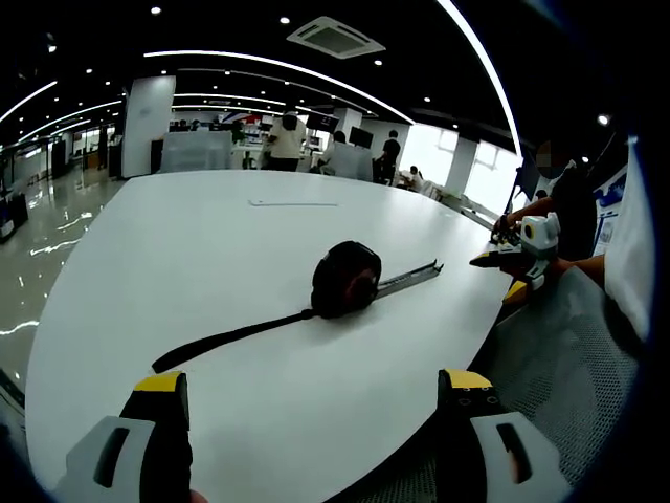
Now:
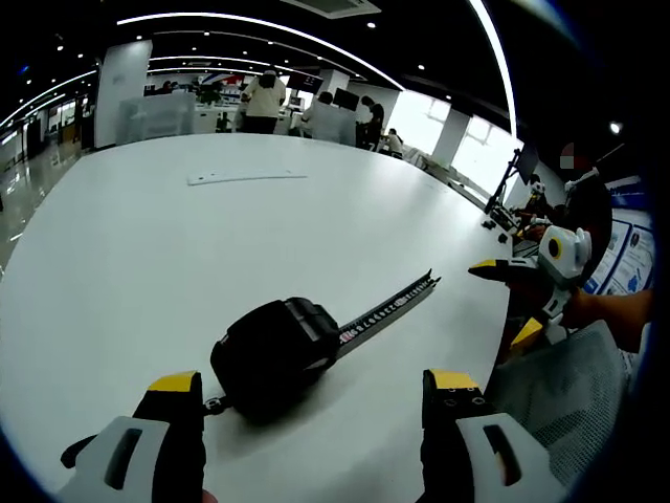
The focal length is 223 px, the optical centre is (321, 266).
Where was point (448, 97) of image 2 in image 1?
[455, 126]
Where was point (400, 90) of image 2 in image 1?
[410, 124]
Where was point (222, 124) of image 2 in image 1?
[246, 162]
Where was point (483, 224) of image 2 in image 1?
[491, 241]
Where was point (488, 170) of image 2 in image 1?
[497, 194]
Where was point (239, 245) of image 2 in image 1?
[305, 241]
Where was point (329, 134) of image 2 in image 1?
[348, 172]
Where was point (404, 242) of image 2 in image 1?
[417, 247]
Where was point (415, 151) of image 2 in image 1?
[429, 184]
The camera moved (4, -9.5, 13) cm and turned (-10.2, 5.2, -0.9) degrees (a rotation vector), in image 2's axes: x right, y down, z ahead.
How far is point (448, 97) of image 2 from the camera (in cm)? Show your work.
Same point in image 1: (455, 126)
Lens distortion: too large to triangulate
Estimated depth ≈ 366.9 cm
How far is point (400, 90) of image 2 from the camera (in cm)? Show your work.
Same point in image 1: (410, 124)
Lens distortion: too large to triangulate
Estimated depth ≈ 461.9 cm
